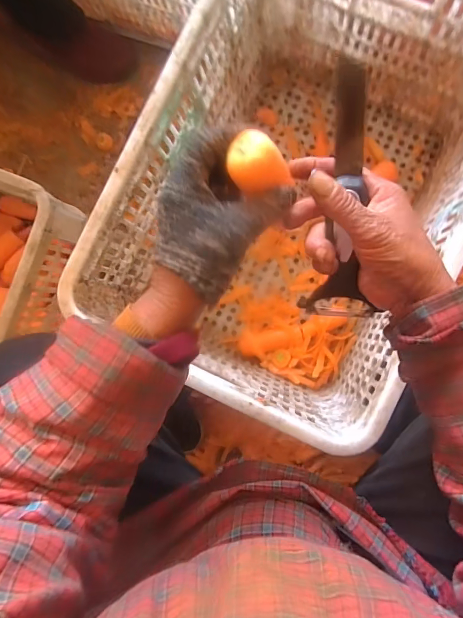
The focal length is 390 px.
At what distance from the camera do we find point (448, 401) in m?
0.26

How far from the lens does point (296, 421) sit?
445mm

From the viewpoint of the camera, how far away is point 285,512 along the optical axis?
13.78 inches

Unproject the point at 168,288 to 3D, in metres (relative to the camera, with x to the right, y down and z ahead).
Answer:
(-0.043, -0.015, 0.279)

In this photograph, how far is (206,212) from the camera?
0.27 meters

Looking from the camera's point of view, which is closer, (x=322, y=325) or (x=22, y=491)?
(x=22, y=491)

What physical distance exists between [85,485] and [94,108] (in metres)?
0.76

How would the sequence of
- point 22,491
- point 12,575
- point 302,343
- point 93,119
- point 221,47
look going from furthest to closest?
point 93,119
point 302,343
point 221,47
point 22,491
point 12,575

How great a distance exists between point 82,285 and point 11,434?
26.5 centimetres

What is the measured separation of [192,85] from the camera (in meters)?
0.52

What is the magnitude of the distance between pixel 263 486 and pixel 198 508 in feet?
0.22

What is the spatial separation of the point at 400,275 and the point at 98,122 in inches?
29.97

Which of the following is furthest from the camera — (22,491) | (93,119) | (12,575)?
(93,119)

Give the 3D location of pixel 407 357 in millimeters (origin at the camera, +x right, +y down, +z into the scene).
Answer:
(134, 37, 284)

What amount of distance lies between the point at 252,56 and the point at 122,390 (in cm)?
63.6

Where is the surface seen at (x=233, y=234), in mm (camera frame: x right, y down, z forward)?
(3, -52, 268)

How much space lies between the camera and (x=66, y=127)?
0.81m

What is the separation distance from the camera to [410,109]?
2.348ft

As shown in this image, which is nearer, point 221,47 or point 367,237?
point 367,237

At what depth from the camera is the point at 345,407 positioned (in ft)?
1.84

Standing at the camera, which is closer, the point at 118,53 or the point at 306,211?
the point at 306,211

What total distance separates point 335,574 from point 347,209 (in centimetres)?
22.5

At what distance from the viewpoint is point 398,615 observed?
198mm
